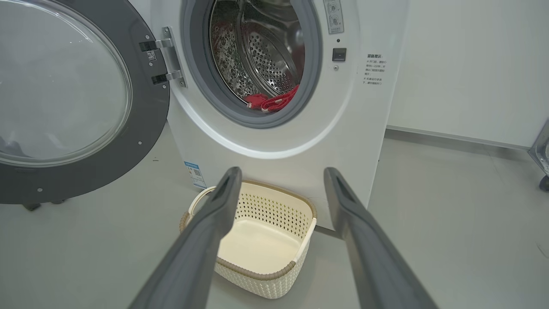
| sensor-to-point at x=272, y=51 distance | 73.5 centimeters. |
| camera range gap the point at x=440, y=214 over the point at x=338, y=23 | 28.5 centimeters. |
| distance to the point at x=78, y=270 minus distance to the point at x=474, y=280 | 7.7 centimeters. |
| the point at x=138, y=171 observed depth | 87.0 centimeters. |
| the point at x=218, y=129 z distance from camera | 55.5 centimeters. |
